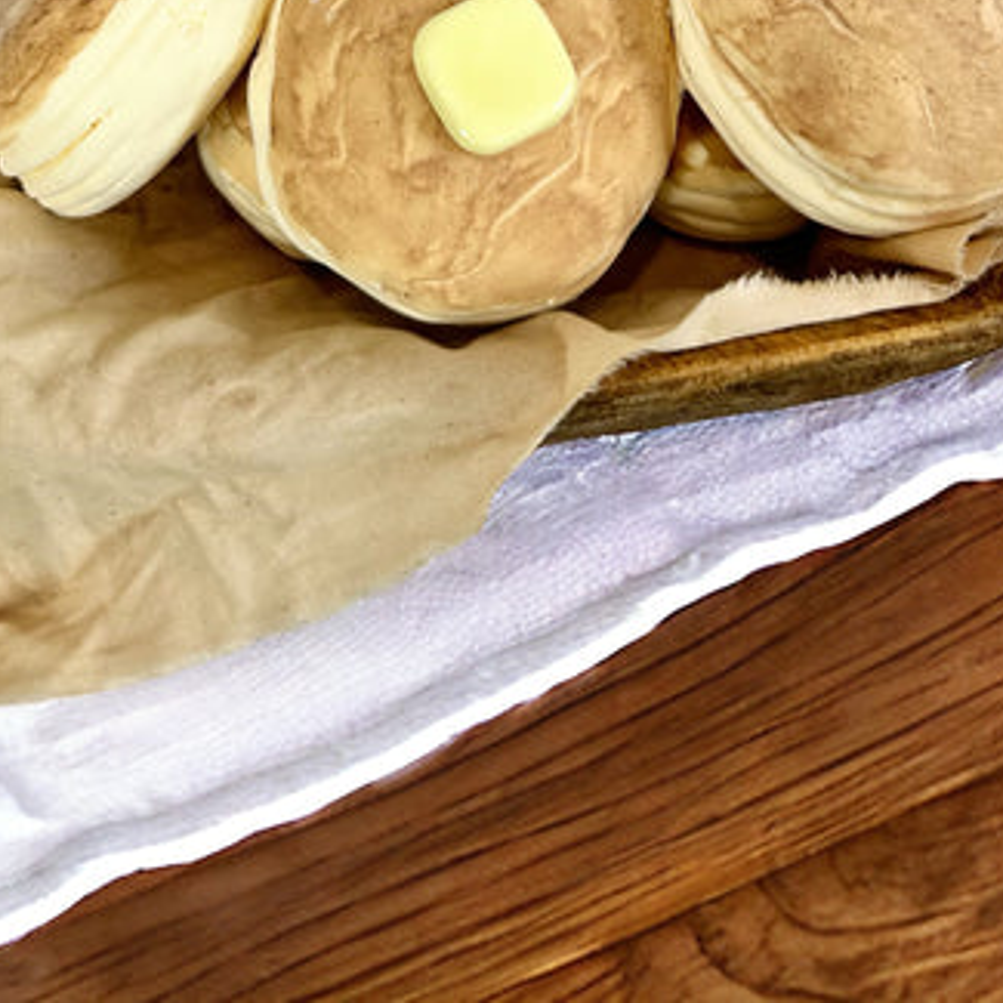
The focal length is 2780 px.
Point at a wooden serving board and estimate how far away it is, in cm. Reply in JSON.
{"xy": [831, 350], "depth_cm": 53.1}
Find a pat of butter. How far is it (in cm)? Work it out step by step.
Location: (495, 69)
Opposite edges: (455, 4), (532, 134)
Span in pixels = √((532 - 455)² + (134 - 4)²) = 151 px
Actual span ≈ 2.8 cm
Depth = focal length × actual span / span in pixels = 2780 × 2.8 / 151 = 51.5 cm
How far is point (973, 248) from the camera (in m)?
0.53
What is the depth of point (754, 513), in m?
0.55
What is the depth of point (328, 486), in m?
0.54
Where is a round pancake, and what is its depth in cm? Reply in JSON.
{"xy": [396, 137], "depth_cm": 52.9}
